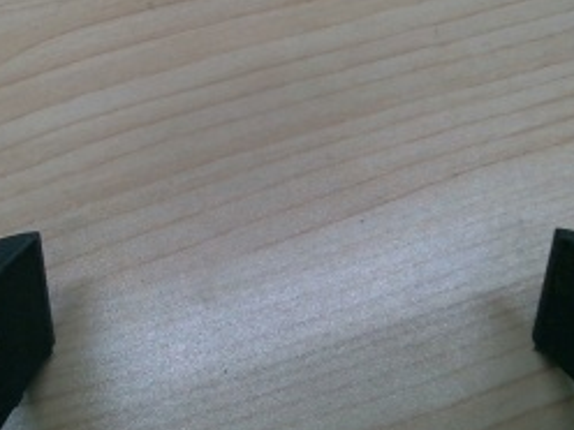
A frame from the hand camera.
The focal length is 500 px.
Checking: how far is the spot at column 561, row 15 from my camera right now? 0.156 m
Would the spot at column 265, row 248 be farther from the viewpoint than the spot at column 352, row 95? no
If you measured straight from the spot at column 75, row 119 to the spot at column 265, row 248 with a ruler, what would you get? 0.062 m
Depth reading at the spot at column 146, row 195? 0.120 m
